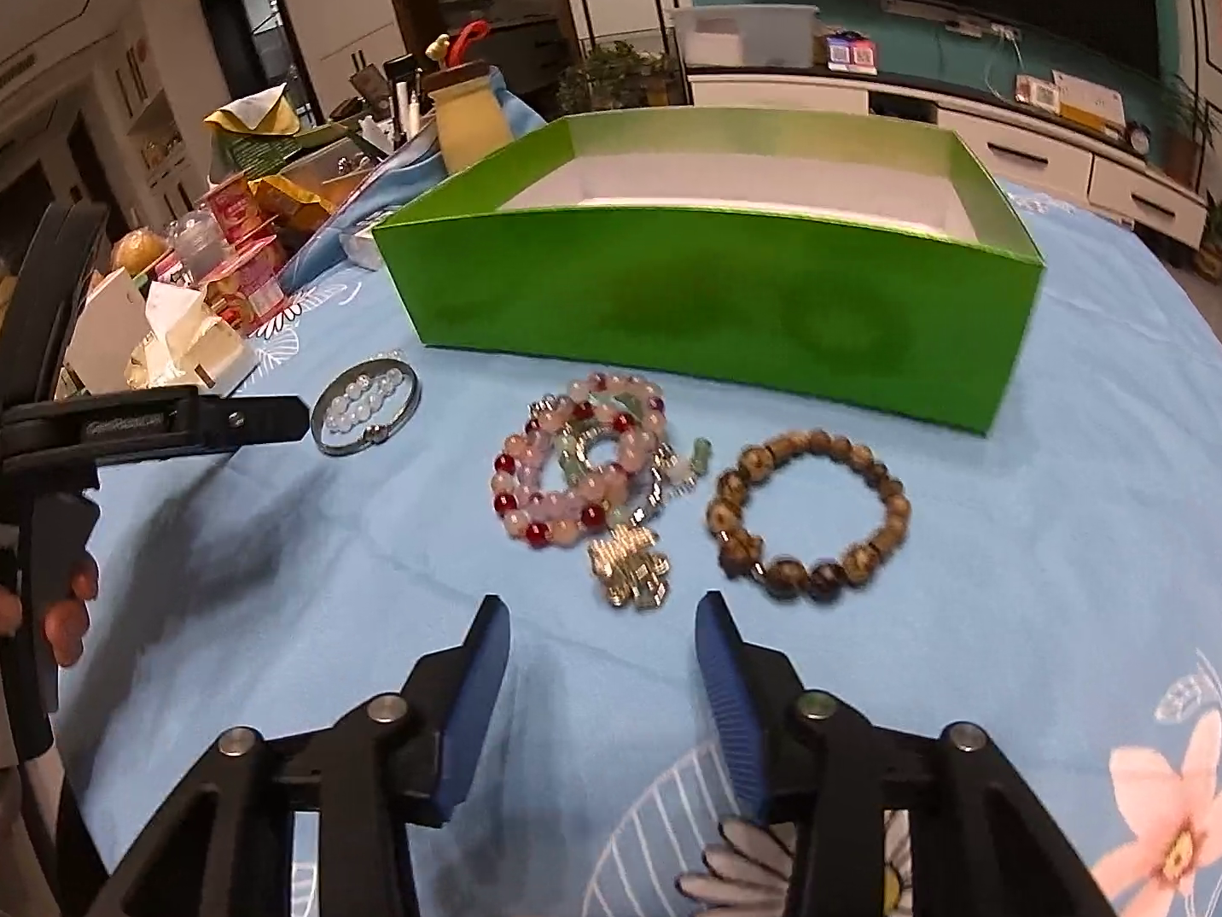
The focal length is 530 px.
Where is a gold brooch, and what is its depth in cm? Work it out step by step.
Location: (632, 571)
Opposite edges: (612, 528), (650, 608)
Apparent span = sqrt((650 - 612)^2 + (608 - 528)^2) = 89 px
Actual span ≈ 2.6 cm
Distance = focal length * actual span / apparent span = 530 * 2.6 / 89 = 15.5 cm
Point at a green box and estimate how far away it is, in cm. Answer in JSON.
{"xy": [850, 259], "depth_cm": 14.1}
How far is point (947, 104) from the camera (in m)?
1.085
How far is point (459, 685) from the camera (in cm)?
8.8
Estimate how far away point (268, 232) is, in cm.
42.4
